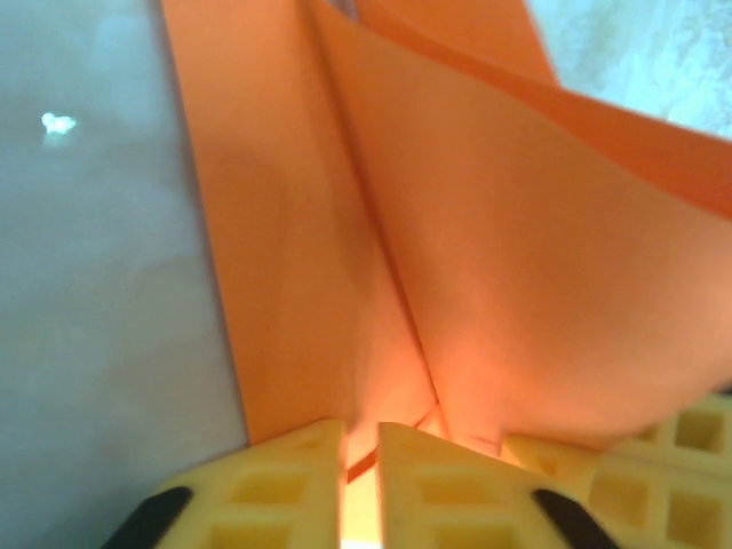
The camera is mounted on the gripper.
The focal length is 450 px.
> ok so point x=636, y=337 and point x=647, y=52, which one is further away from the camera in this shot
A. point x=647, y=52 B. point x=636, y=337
A. point x=647, y=52
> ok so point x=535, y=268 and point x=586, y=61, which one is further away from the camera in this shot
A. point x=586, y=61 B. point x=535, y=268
A. point x=586, y=61
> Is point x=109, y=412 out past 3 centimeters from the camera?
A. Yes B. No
A. Yes
